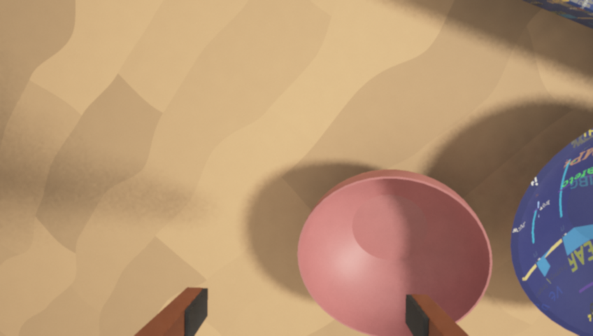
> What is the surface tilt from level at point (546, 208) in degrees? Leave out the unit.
46
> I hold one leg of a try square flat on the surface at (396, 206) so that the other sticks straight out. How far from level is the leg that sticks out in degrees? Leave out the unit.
90
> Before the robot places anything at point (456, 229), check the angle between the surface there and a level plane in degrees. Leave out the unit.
42
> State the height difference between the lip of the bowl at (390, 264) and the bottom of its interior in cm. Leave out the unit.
3.9
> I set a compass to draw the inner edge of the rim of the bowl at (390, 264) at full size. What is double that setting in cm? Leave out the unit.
9.8
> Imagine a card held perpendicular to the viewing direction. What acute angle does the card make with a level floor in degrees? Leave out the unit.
24
